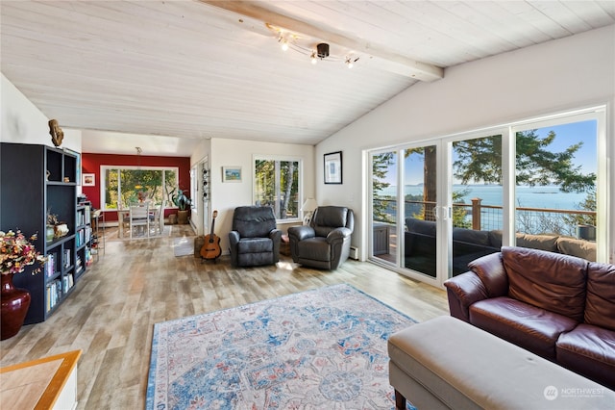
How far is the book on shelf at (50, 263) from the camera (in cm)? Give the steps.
Endpoints: (50, 253), (50, 277)
True size ≈ 24.8 cm
Apparent size = 277 − 253 = 24 px
Focal length ≈ 270 px
Distance = focal length × true size ÷ apparent size = 270 × 24.8 ÷ 24 = 279.0 cm
